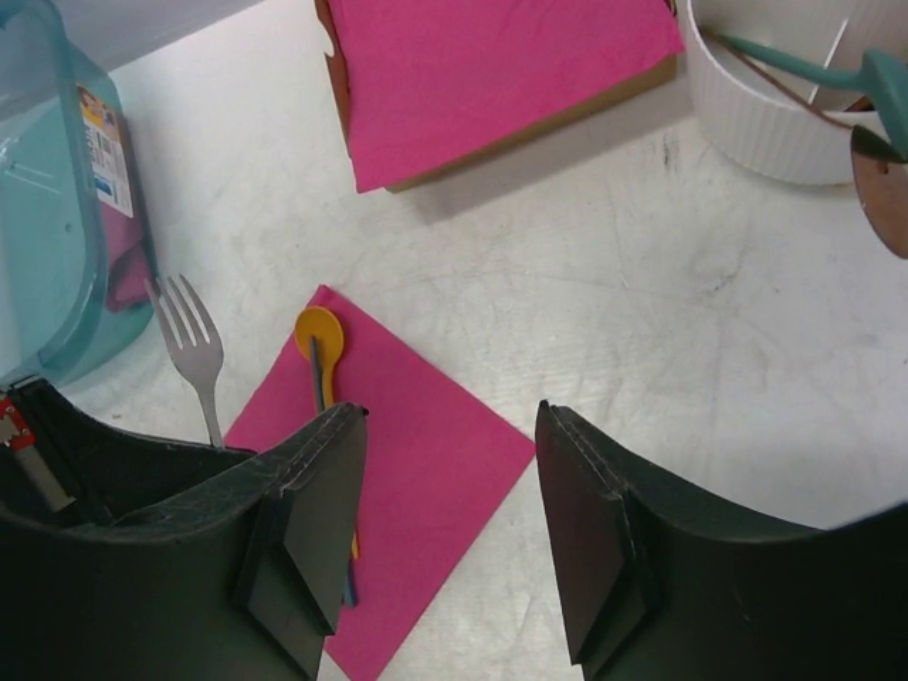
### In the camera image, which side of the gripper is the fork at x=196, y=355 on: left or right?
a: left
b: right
a

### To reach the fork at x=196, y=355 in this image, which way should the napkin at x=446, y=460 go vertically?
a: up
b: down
a

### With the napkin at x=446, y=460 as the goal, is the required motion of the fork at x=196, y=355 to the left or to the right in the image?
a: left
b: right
b

